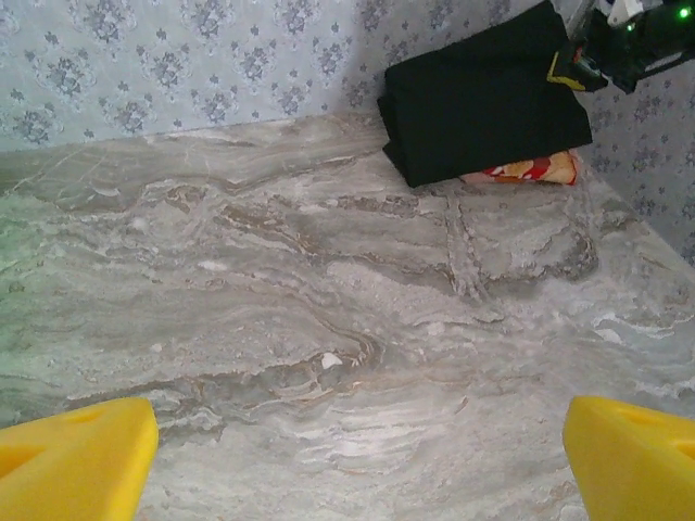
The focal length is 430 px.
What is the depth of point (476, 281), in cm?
55.7
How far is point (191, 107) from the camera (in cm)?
60.8
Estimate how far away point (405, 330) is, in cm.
49.6
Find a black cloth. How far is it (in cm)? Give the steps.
Position in the image: (471, 105)
Endpoints: (462, 41), (494, 166)
Span in pixels = √((494 − 462)² + (166 − 41)²) = 129 px
Real span ≈ 19.8 cm
Depth = focal length × real span ÷ span in pixels = 430 × 19.8 ÷ 129 = 66.0 cm
